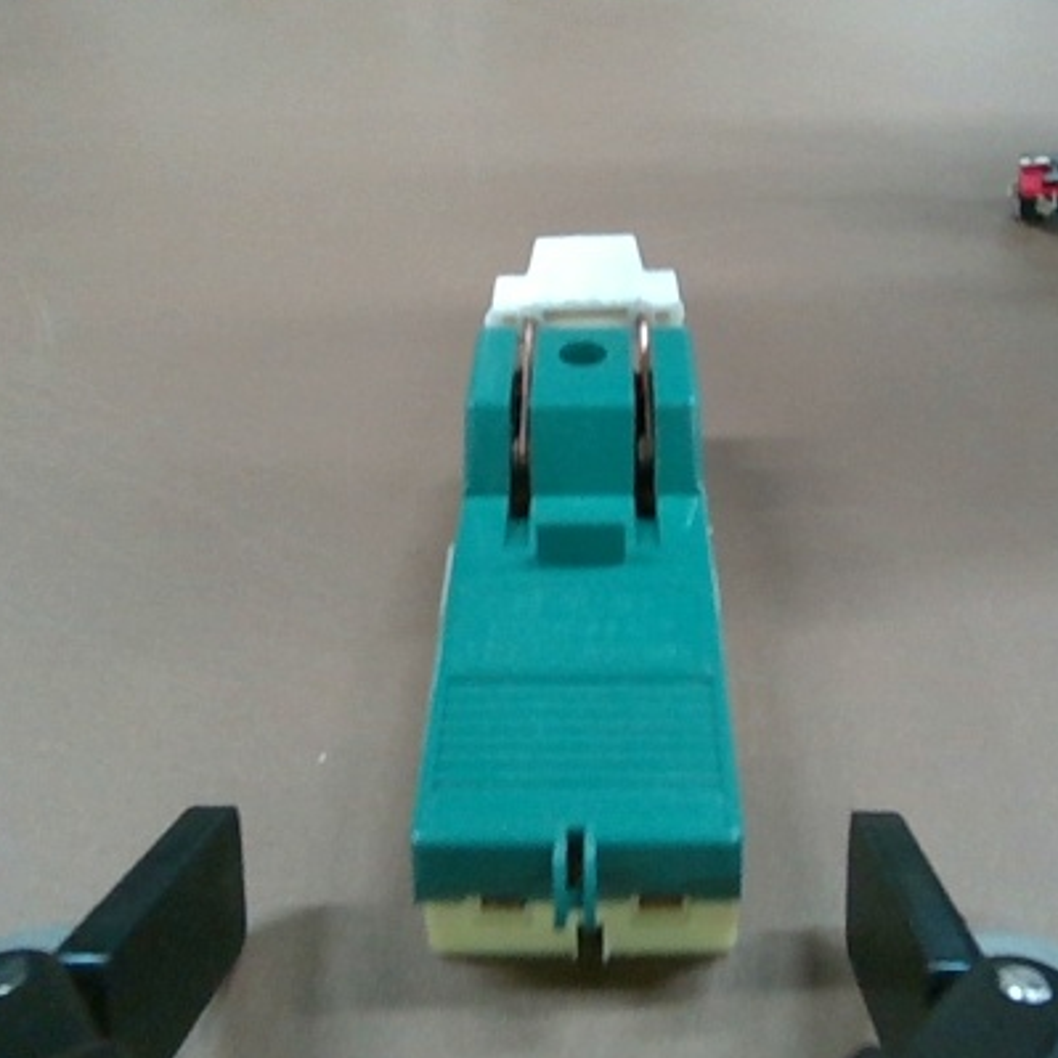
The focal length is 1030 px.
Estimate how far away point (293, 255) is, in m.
0.33
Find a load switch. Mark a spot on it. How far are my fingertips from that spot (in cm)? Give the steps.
Where the fingertips would meet: pixel (545, 869), depth: about 16.4 cm
Load switch: pixel (579, 643), depth: about 15.6 cm
Forward = object depth - fingertip depth = 15.6 - 16.4 = -0.8 cm
Right of the fingertips: about 0.6 cm
Down from the fingertips: about -3.8 cm
Straight-line distance = sqrt(forward^2 + right^2 + down^2) = sqrt((-0.8)^2 + 0.6^2 + (-3.8)^2) = 3.9 cm
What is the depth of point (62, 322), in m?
0.29
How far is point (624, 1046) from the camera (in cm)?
13.7
